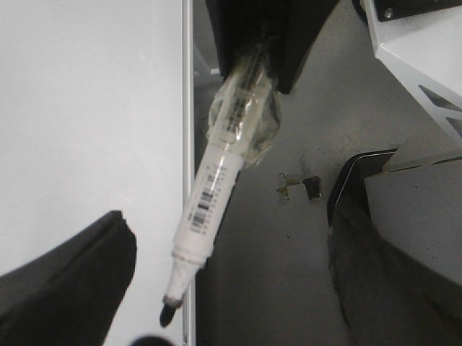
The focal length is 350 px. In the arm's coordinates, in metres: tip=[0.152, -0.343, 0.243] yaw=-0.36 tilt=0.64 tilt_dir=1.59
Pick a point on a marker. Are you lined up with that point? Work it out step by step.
Marker: at (213, 195)
Where the gripper would land if it went straight down: (309, 246)
Error right in the picture ≈ -0.009 m
Error up in the picture ≈ 0.021 m
Picture right, in the arm's axes = (cos(yaw), sin(yaw)) = (cos(-0.36), sin(-0.36)) = (0.936, -0.352)
Picture up, in the arm's axes = (-sin(yaw), cos(yaw)) = (0.352, 0.936)
Move = error right · picture right + error up · picture up = -0.009 · (0.936, -0.352) + 0.021 · (0.352, 0.936) = (-0.001, 0.023) m
Target = tip + move = (0.152, -0.343) + (-0.001, 0.023) = (0.151, -0.320) m
Length of the move = √((-0.001)² + 0.023²) = 0.023 m
Lined up (within 0.02 m)? 0.023 ≥ 0.02, so no
